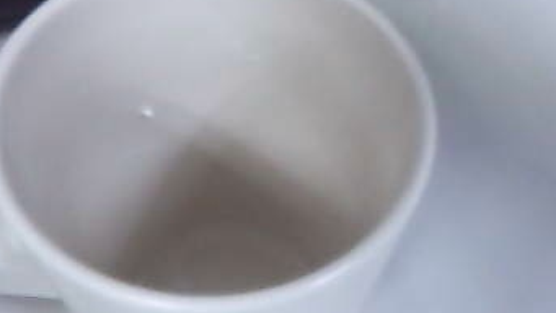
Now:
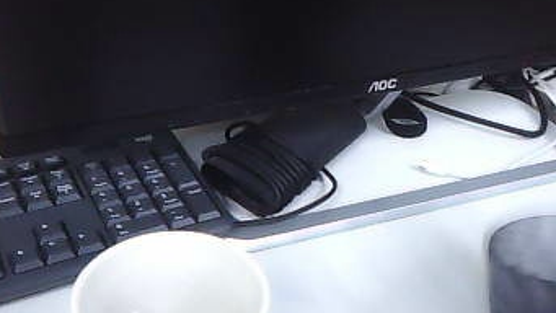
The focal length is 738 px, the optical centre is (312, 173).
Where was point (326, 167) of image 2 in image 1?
out of view
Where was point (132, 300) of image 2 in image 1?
[136, 86]
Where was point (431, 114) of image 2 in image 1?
out of view
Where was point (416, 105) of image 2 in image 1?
out of view
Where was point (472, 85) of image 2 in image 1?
out of view
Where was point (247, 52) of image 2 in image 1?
out of view
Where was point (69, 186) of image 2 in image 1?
out of view
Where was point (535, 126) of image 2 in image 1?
out of view
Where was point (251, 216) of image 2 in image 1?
out of view
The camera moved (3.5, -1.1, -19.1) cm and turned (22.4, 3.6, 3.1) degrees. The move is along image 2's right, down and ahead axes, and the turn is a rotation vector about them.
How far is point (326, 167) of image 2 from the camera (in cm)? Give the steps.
Match in image 1: out of view, so can't triangulate
Depth by eye: about 61.4 cm
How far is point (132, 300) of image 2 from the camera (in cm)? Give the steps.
Match in image 1: (136, 86)
Lens distortion: small
Without the rotation = (136, 86) rotated by (-22.4, -3.6, -3.1) degrees = (82, 393)
Disparity in y = 393 - 300 = 93 px
Pixels from centre = 393 - 173 = 220 px
Depth = (focal length * move down - pixels from centre * move ahead) / disparity = (738 * (-1.1) - 220 * (-19.1)) / 93 = (-811.8 - (-4202)) / 93 = 3390.2 / 93 = 36.5 cm
